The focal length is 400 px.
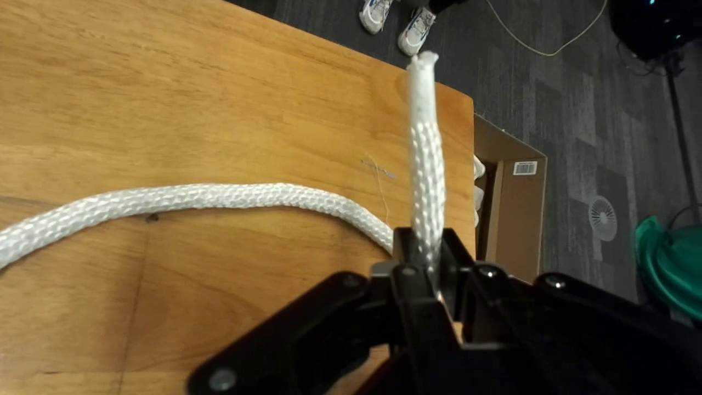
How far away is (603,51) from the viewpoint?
95.10 inches

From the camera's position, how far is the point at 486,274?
0.127 m

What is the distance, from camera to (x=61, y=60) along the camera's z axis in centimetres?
20.7

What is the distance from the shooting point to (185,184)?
22.3 cm

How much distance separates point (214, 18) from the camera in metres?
0.251

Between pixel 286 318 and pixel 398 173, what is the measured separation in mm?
207

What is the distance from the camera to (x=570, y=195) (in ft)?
6.492

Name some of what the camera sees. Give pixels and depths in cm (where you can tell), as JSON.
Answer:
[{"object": "tabletop", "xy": [181, 110], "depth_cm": 23.0}, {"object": "white cord", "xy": [236, 196]}]

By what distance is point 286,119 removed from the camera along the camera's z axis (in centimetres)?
26.1

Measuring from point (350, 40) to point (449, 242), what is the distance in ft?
4.469

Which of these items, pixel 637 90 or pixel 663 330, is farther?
pixel 637 90

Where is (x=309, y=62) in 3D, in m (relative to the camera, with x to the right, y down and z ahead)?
(-0.030, -0.095, 0.278)

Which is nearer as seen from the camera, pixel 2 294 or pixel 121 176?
pixel 2 294

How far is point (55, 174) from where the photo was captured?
196 millimetres

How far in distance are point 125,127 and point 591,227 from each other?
2.231 meters

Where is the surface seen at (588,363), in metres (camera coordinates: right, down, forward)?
(0.046, 0.032, 0.079)

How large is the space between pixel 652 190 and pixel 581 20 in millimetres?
1084
